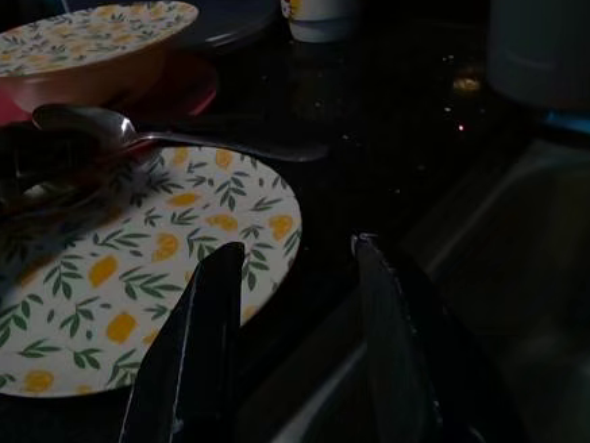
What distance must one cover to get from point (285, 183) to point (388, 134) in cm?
9.6

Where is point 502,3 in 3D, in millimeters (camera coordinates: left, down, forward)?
(-134, -142, 349)

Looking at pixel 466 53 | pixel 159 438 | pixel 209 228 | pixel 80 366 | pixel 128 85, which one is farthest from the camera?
pixel 466 53

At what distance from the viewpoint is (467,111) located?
39.4 cm

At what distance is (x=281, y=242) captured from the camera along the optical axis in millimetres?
281

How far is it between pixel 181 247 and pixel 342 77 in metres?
0.243

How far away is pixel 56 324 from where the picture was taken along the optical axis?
25.2 cm

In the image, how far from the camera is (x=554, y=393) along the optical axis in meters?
0.417

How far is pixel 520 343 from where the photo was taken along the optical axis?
424 millimetres

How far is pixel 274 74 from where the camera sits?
48.2cm

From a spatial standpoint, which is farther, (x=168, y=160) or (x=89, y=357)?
(x=168, y=160)

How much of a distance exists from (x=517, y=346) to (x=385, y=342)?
0.373 meters

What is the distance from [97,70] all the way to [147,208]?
0.345ft

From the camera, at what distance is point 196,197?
325 millimetres

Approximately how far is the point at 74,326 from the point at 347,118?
0.791ft

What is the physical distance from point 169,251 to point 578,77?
273mm

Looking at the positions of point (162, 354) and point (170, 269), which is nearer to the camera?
point (162, 354)

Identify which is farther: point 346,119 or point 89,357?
point 346,119

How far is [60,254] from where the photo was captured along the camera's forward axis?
29.2 cm

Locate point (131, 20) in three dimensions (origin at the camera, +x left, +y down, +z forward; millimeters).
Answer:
(145, -177, 457)

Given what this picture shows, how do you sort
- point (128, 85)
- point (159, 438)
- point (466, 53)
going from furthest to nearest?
point (466, 53)
point (128, 85)
point (159, 438)

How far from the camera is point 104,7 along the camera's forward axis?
48.8 centimetres

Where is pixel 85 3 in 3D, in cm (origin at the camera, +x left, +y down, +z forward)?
(20.7, -21.5, 50.4)
